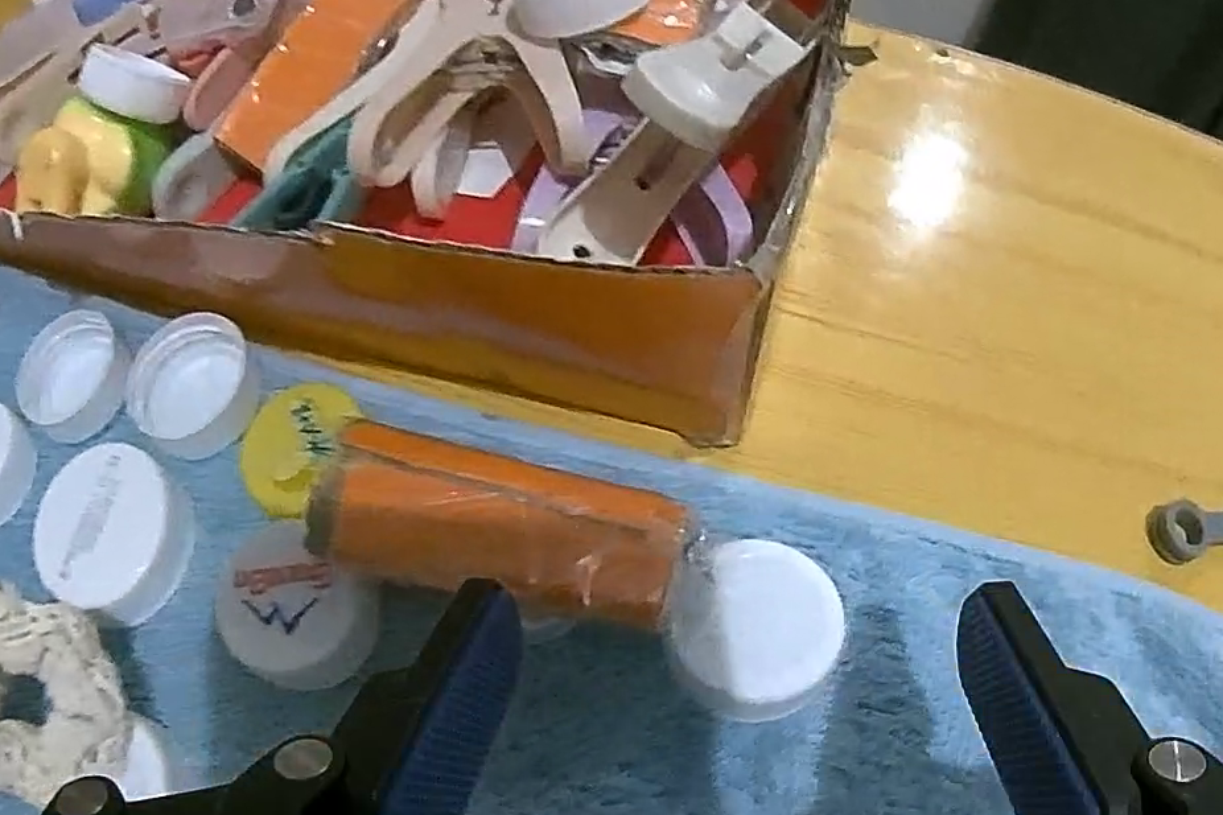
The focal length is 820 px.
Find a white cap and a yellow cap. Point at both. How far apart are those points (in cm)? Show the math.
White cap: pixel (758, 629), depth ≈ 13.2 cm
Yellow cap: pixel (293, 443), depth ≈ 14.1 cm
Difference in the image plane ≈ 9.4 cm
Depth difference = 14.1 - 13.2 = 0.9 cm
Straight-line distance = √(difference in the image plane² + depth difference²) = √(9.4² + 0.9²) = 9.4 cm
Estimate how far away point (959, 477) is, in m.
0.173
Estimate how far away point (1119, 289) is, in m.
0.211
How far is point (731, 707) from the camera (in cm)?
12.9
